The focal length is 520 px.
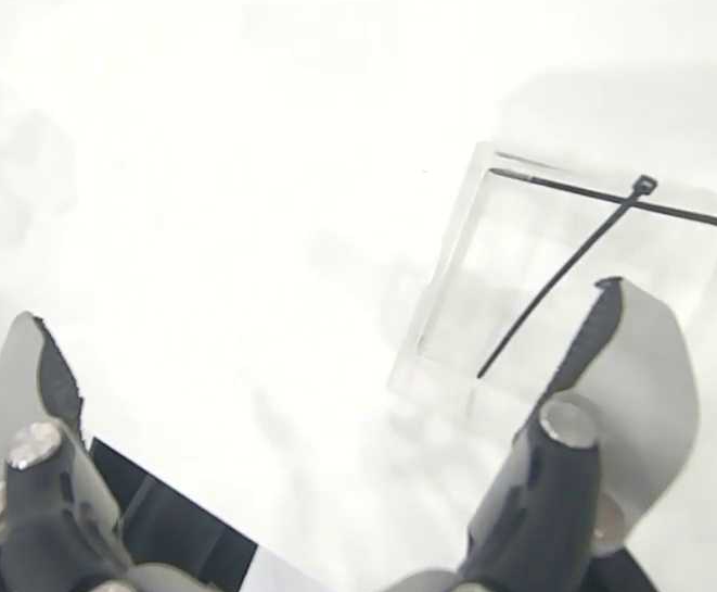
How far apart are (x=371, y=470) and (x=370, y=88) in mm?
170

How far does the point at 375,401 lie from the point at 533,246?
0.307ft

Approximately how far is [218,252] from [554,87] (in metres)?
0.16

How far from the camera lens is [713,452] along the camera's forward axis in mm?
190

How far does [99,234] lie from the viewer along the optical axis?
0.850 feet

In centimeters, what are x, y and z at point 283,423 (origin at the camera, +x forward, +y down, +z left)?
(24.2, 6.2, 3.7)

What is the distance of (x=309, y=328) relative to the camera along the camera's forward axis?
0.753 ft

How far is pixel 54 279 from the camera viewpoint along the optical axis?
275 mm

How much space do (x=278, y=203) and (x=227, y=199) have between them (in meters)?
0.03

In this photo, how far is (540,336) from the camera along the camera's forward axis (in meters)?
0.20

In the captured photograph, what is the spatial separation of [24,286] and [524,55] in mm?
297

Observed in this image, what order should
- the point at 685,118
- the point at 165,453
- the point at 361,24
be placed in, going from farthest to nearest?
the point at 165,453 > the point at 361,24 > the point at 685,118

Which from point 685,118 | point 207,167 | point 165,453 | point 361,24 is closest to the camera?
point 685,118

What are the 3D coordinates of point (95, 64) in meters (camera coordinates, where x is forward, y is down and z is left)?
(0.242, -0.123, 0.138)

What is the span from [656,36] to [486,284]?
99 millimetres

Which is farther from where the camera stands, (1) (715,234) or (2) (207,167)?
(2) (207,167)

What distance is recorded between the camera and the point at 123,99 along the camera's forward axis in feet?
0.79

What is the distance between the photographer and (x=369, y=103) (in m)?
0.20

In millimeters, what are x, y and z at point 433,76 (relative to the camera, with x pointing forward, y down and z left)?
(196, -87, -30)

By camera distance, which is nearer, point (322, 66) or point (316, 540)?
point (322, 66)

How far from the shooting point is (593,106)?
0.18 metres

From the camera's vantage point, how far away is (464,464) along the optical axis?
218 mm

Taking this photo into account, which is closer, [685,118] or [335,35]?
[685,118]
